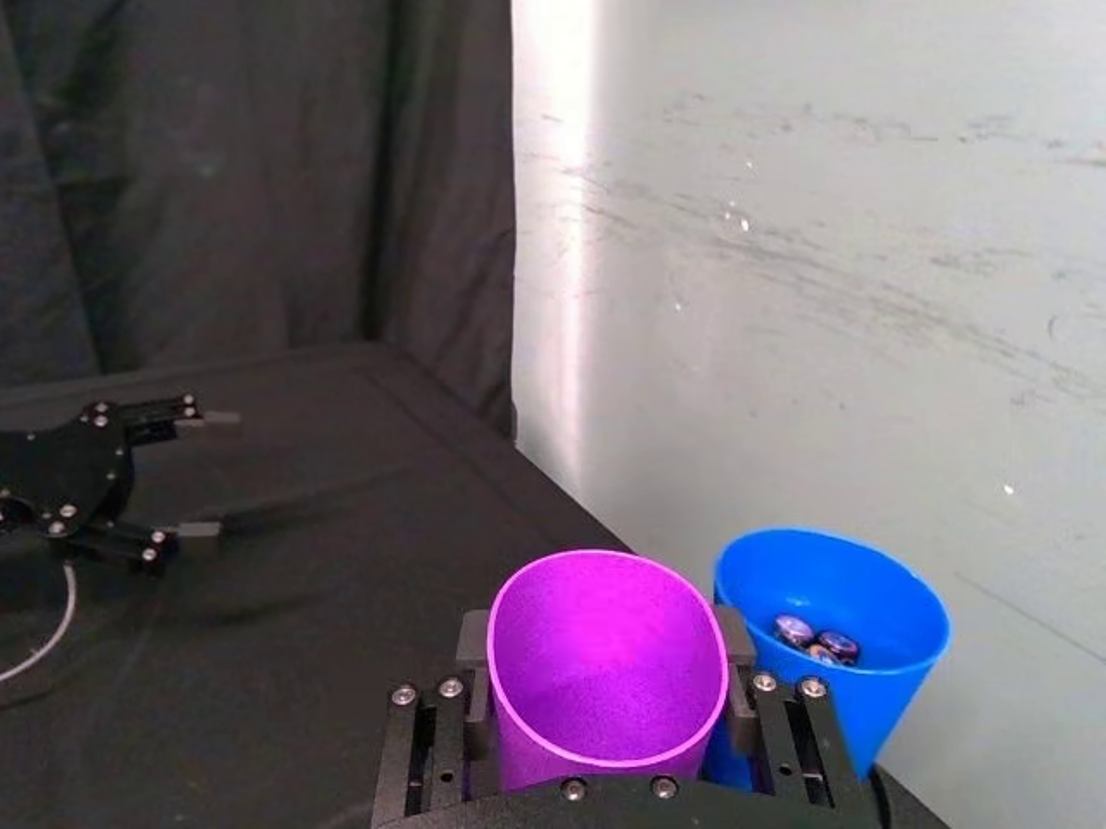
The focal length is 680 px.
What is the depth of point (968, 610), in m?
0.57
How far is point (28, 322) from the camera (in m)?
0.66
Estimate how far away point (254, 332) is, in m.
0.78
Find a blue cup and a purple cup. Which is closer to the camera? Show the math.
Blue cup: at (835, 582), depth ≈ 21.9 cm
Purple cup: at (609, 672), depth ≈ 17.4 cm
Depths: 17.4 < 21.9
Answer: purple cup
